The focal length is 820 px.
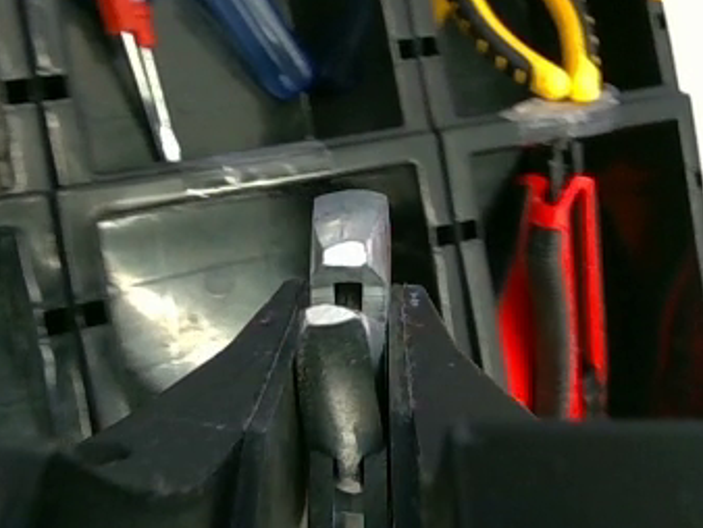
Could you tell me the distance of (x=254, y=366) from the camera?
0.103 metres

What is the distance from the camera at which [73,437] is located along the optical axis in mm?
215

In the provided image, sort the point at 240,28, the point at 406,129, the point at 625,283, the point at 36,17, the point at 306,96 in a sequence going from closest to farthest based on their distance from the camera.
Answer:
the point at 36,17 → the point at 406,129 → the point at 240,28 → the point at 306,96 → the point at 625,283

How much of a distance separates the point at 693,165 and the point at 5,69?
0.247 metres

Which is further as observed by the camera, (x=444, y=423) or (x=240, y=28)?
(x=240, y=28)

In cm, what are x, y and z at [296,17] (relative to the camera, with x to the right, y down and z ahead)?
(-2.2, -9.7, 31.6)

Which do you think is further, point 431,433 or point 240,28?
point 240,28

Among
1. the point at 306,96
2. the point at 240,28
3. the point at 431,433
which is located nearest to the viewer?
the point at 431,433

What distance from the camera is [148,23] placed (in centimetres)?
28.3

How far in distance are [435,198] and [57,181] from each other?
114mm

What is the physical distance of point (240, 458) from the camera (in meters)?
0.075

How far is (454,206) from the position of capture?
0.263m

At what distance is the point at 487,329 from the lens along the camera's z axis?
0.271m

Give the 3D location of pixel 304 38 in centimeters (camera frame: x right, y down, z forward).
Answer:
(-1.8, -8.8, 31.3)

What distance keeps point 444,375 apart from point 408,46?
0.623ft

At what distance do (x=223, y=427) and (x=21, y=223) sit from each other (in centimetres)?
14.7

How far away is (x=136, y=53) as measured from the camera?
284 mm

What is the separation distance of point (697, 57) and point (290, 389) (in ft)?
1.330

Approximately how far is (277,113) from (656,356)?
0.188 meters

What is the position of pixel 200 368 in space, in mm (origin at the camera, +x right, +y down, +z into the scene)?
(-19, 13, 103)

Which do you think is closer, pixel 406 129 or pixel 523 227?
pixel 406 129

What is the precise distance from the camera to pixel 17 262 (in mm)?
213

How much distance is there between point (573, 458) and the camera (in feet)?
0.112
